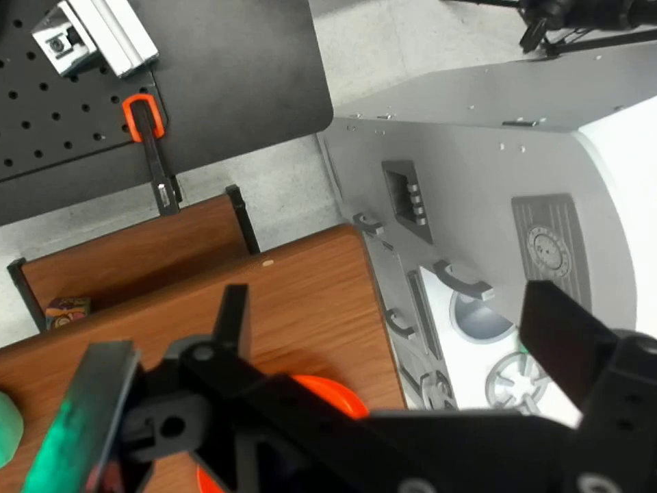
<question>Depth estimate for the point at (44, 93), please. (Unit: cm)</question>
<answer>40.6</answer>
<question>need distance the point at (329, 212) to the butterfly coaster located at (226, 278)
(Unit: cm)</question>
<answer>No butterfly coaster in this image.</answer>
